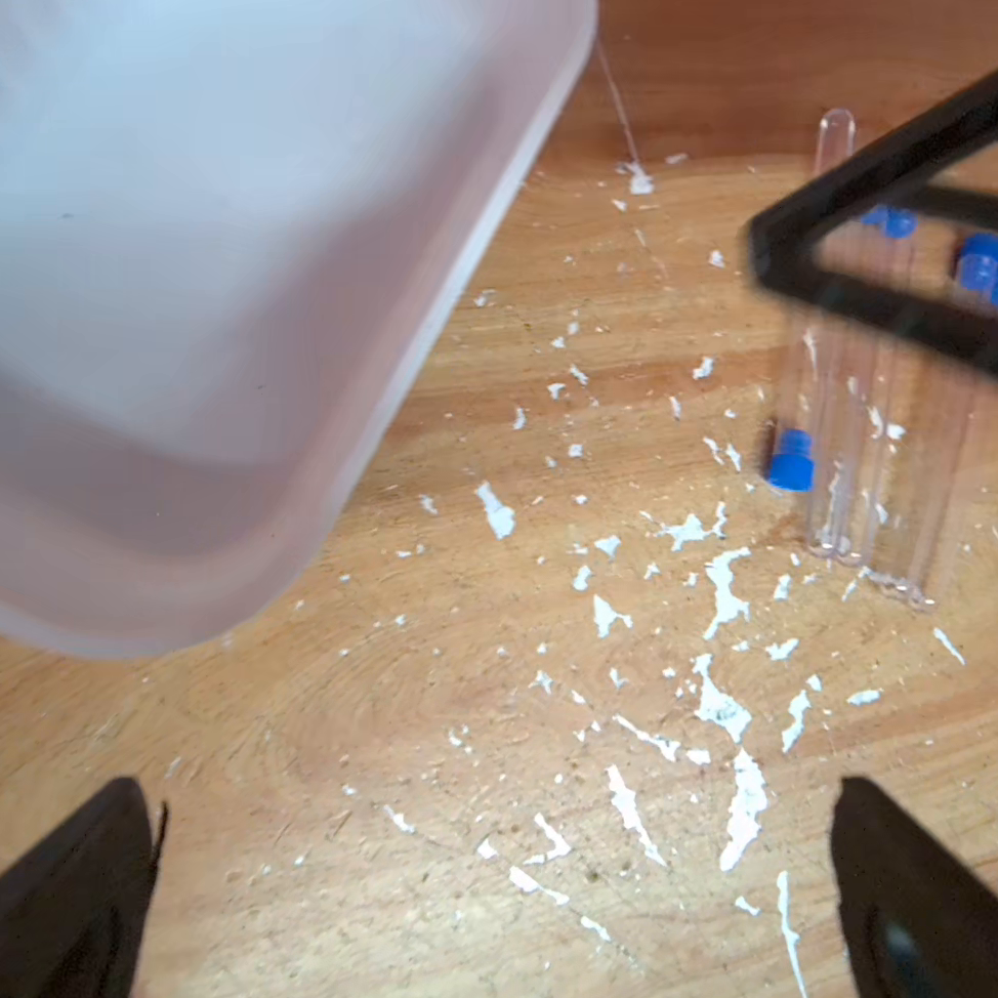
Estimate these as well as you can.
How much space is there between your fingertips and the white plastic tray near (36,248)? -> 213 mm from the fingertips.
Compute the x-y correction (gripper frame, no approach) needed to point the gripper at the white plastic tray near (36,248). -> You'd move 143 mm left and 37 mm up.
